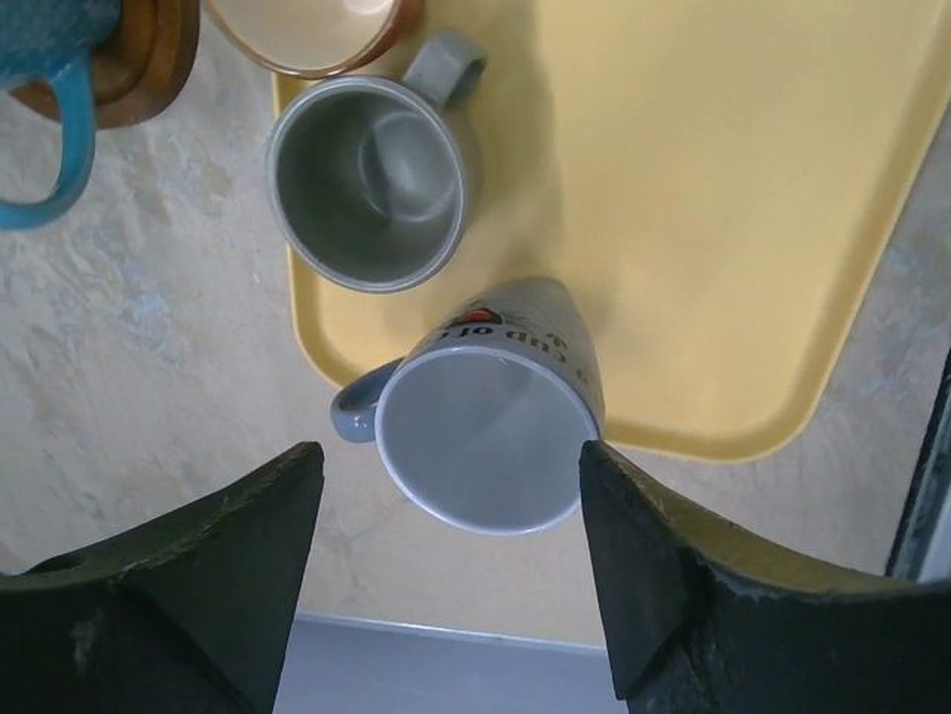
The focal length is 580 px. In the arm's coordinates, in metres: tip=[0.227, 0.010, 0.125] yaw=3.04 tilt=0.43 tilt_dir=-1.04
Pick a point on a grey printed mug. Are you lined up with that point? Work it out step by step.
Grey printed mug: pixel (476, 446)
Where the gripper would land: (484, 393)
Offset right in the picture ≈ -0.002 m
Offset up in the picture ≈ -0.018 m
Picture right, in the arm's axes = (cos(yaw), sin(yaw)) = (cos(3.04), sin(3.04)) = (-0.995, 0.101)
Picture up, in the arm's axes = (-sin(yaw), cos(yaw)) = (-0.101, -0.995)
Move = offset right × picture right + offset up × picture up = -0.002 × (-0.995, 0.101) + (-0.018) × (-0.101, -0.995) = (0.004, 0.018) m
Goal = tip + move = (0.227, 0.010) + (0.004, 0.018) = (0.231, 0.028) m
Distance to move = √(0.004² + 0.018²) = 0.018 m
Lined up (within 0.02 m)? 0.018 < 0.02, so yes
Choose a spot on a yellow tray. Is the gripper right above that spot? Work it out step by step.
Yellow tray: pixel (713, 223)
Where the gripper would land: (484, 393)
Offset right in the picture ≈ 0.067 m
Offset up in the picture ≈ 0.038 m
Picture right, in the arm's axes = (cos(yaw), sin(yaw)) = (cos(3.04), sin(3.04)) = (-0.995, 0.101)
Picture up, in the arm's axes = (-sin(yaw), cos(yaw)) = (-0.101, -0.995)
Move = offset right × picture right + offset up × picture up = 0.067 × (-0.995, 0.101) + 0.038 × (-0.101, -0.995) = (-0.071, -0.031) m
Goal = tip + move = (0.227, 0.010) + (-0.071, -0.031) = (0.156, -0.021) m
Distance to move = √((-0.071)² + (-0.031)²) = 0.077 m
Lined up (within 0.02 m)? 0.077 ≥ 0.02, so no
